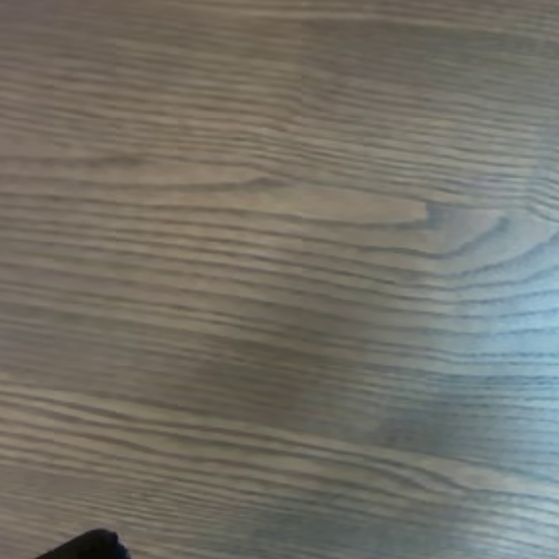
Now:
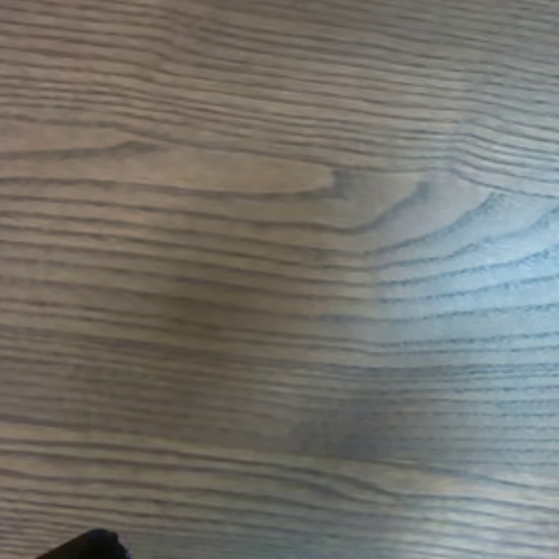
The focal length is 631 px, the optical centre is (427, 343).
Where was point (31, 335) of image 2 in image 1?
[171, 334]
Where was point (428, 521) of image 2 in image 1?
[495, 514]
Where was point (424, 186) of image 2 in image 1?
[504, 221]
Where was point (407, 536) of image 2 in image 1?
[475, 527]
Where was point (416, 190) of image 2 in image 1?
[497, 224]
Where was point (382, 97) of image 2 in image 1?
[470, 146]
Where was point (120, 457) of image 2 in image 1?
[234, 440]
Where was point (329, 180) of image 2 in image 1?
[424, 214]
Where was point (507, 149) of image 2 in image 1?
out of view
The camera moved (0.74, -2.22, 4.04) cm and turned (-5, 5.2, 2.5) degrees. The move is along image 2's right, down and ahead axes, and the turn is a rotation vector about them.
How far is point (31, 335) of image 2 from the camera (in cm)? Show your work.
In image 1: (171, 334)
Lens distortion: small
With the camera's turn undone = (171, 334) rotated by (5, -5.2, -2.5) degrees = (99, 290)
Parallax in x = 99 − 31 = 68 px
Pixels from centre = 99 − 427 = -328 px
Depth = (focal length × move right − pixels from centre × move ahead) ÷ parallax = (631 × 0.74 − (-328) × 4.04) ÷ 68 = (466.94 − (-1325.12)) ÷ 68 = 1792.06 ÷ 68 = 26.4 cm
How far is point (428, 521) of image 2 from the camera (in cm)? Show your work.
In image 1: (495, 514)
Lens distortion: small
With the camera's turn undone = (495, 514) rotated by (5, -5.2, -2.5) degrees = (443, 453)
Parallax in y = 453 − 521 = -68 px
Pixels from centre = 453 − 343 = 110 px
Depth = (focal length × move down − pixels from centre × move ahead) ÷ parallax = (631 × (-2.22) − 110 × 4.04) ÷ (-68) = (-1400.82 − 444.4) ÷ (-68) = -1845.22 ÷ (-68) = 27.1 cm
